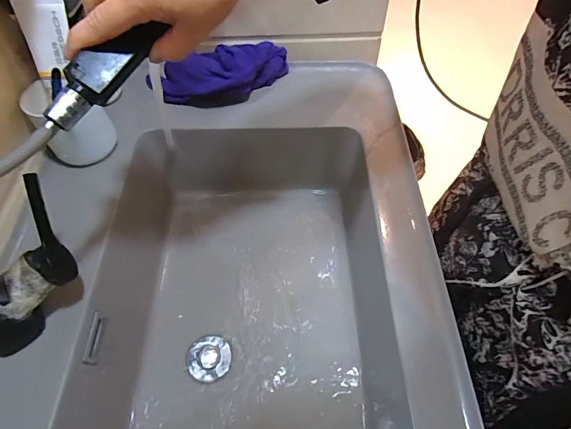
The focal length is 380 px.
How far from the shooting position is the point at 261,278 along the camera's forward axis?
572 mm

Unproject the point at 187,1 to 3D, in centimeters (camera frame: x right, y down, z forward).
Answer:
(-6.9, -15.1, 27.0)

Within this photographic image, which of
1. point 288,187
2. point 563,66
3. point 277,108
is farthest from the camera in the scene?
point 288,187

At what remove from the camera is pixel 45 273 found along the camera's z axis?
0.355 m

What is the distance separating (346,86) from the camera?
1.998ft

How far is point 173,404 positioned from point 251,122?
0.396 m

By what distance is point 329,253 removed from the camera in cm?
59.2

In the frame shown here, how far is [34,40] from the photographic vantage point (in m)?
0.452

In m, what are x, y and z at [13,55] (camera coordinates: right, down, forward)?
(-0.332, -0.194, 0.473)

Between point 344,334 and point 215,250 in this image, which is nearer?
point 344,334

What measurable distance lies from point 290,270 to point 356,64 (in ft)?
1.193

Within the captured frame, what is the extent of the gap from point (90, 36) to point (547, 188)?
33.3 cm

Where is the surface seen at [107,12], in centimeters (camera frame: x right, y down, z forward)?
(-12.7, -14.4, 27.3)

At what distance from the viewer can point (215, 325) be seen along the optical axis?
1.757ft

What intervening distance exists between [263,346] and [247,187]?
0.882 feet

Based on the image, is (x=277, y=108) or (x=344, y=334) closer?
(x=344, y=334)

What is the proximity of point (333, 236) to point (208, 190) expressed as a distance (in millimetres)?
228

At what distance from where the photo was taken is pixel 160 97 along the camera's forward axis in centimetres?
57.8

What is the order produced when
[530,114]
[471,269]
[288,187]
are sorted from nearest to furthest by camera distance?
1. [530,114]
2. [471,269]
3. [288,187]

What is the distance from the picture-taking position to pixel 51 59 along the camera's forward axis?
18.14 inches

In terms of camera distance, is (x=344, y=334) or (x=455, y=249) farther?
(x=344, y=334)

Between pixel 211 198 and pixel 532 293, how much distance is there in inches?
19.43

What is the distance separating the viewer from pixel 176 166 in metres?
0.614
